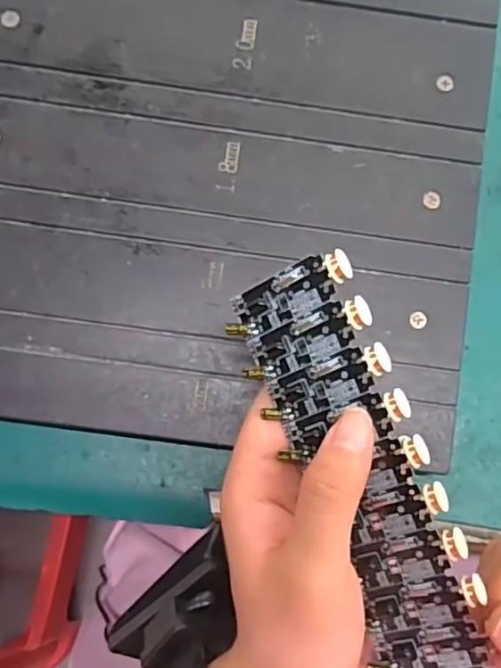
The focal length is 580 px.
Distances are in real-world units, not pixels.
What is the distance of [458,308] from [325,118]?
100 mm

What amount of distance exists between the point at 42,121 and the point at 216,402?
5.52 inches

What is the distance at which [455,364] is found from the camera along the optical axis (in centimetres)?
24.3

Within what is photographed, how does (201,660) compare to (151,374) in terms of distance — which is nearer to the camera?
(201,660)

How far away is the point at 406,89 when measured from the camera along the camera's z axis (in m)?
0.27

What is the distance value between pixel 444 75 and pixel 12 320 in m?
0.21

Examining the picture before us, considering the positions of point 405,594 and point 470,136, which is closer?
point 405,594

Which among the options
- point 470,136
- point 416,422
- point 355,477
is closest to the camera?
point 355,477

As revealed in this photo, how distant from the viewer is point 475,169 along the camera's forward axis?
0.853 ft

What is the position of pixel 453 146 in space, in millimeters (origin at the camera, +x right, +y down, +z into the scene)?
(89, -80, 262)

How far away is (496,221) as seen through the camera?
271 millimetres

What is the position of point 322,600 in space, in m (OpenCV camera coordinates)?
(0.022, 0.080, 0.165)

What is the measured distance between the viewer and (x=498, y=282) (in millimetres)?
266

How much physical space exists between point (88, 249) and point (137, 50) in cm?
8.9

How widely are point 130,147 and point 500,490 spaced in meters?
0.22

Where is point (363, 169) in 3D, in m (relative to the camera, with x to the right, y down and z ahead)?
(0.049, -0.069, 0.260)

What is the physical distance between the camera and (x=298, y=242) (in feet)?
0.84

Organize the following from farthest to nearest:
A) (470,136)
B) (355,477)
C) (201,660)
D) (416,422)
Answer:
1. (470,136)
2. (416,422)
3. (201,660)
4. (355,477)

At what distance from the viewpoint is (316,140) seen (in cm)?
26.2

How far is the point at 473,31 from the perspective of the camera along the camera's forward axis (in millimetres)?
272

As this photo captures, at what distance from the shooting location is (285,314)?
19.6 centimetres

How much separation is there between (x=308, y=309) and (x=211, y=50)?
14.2cm

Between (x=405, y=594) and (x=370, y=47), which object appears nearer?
(x=405, y=594)
